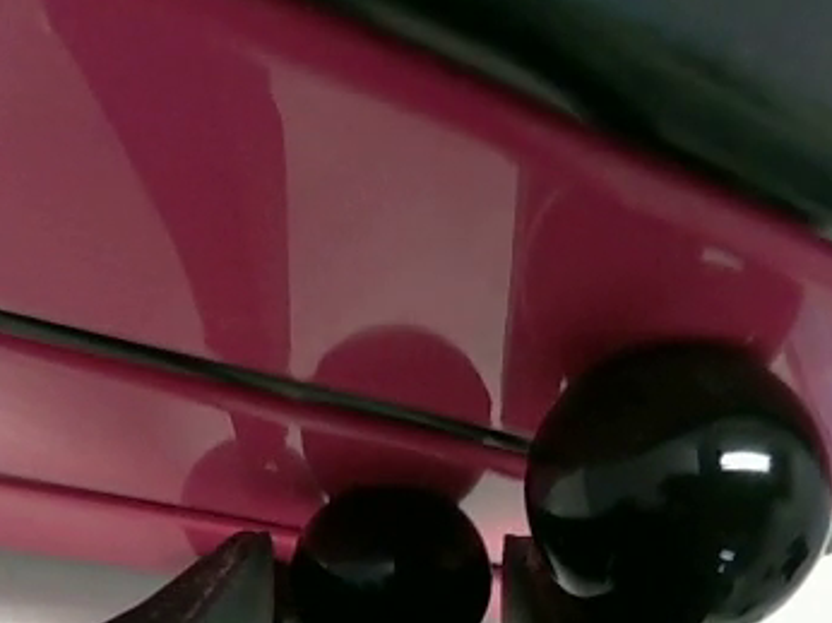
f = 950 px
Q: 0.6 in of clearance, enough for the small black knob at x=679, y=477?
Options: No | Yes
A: No
